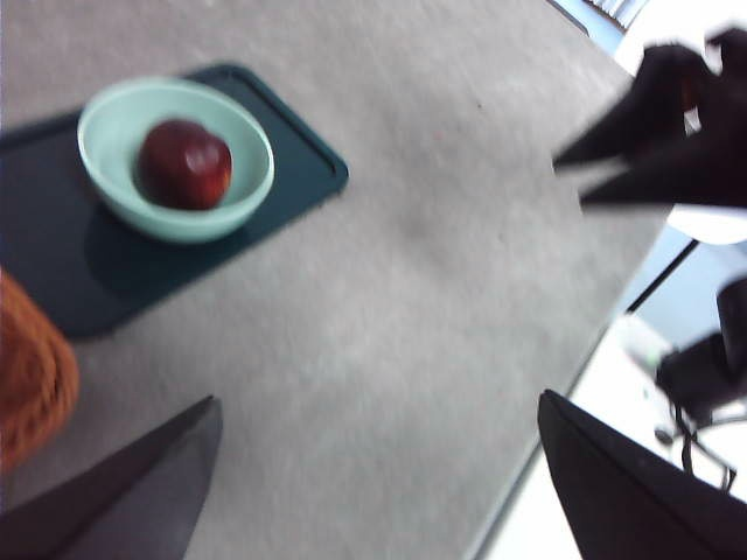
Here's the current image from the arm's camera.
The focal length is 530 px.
**Still short of the plum seen at (186, 163) after the jaws advance 10 centimetres straight ahead? Yes or no?**
yes

**Tell me the horizontal and vertical moves to align the end effector with the plum seen at (186, 163).**
13.1 centimetres left; 2.0 centimetres up

